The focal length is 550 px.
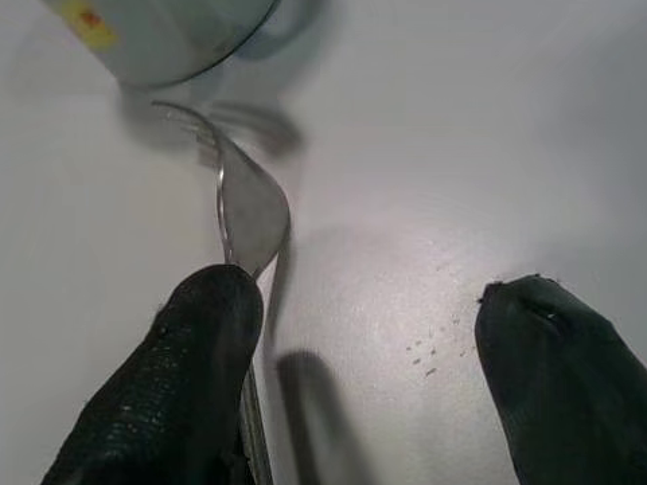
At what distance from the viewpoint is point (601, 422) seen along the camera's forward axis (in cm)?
6.4

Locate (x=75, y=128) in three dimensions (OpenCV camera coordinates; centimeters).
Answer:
(-9.6, -4.4, 21.2)

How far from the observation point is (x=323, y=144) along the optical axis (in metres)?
0.162

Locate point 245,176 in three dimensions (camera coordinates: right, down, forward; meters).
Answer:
(-0.021, -0.018, 0.148)

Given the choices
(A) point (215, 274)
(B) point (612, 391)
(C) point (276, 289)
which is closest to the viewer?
(B) point (612, 391)

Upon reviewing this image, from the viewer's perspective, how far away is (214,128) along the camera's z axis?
17.6 cm

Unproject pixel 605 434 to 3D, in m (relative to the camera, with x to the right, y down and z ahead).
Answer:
(0.033, 0.022, 0.063)

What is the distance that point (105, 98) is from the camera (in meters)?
0.215

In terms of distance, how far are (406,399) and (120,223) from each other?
0.110 meters

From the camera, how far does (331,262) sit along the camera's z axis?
0.139m

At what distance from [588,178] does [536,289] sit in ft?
0.176

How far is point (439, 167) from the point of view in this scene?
0.464ft

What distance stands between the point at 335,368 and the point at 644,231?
73mm

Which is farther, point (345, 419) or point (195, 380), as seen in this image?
point (345, 419)

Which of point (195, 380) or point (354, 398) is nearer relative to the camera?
point (195, 380)

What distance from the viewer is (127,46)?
18.8 cm

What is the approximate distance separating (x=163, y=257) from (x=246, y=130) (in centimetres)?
5.0

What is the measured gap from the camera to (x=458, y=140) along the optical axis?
0.144 metres

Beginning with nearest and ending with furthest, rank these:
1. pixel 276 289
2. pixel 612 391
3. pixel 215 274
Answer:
pixel 612 391
pixel 215 274
pixel 276 289

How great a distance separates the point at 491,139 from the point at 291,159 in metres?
0.058

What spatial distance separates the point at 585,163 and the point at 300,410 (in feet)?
0.286

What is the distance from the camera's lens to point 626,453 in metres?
0.061

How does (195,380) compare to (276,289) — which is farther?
(276,289)
